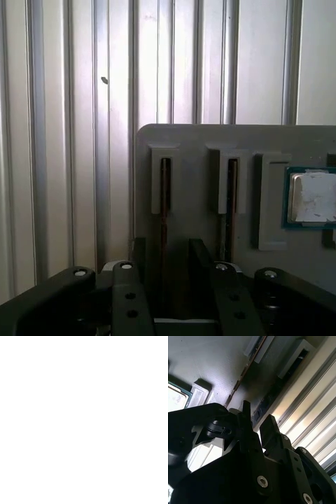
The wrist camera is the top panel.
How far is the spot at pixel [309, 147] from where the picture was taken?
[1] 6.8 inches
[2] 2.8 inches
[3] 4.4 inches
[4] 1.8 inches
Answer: [1] 6.8 inches
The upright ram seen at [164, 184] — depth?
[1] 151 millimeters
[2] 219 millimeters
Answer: [1] 151 millimeters
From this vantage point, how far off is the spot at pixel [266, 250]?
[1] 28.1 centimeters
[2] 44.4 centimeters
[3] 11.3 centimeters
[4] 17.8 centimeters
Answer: [4] 17.8 centimeters
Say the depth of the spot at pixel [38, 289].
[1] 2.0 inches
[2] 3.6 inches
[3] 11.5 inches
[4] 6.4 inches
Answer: [2] 3.6 inches
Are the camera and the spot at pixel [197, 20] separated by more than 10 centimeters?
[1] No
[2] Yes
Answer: [2] Yes
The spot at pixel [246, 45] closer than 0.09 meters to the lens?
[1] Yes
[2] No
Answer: [2] No
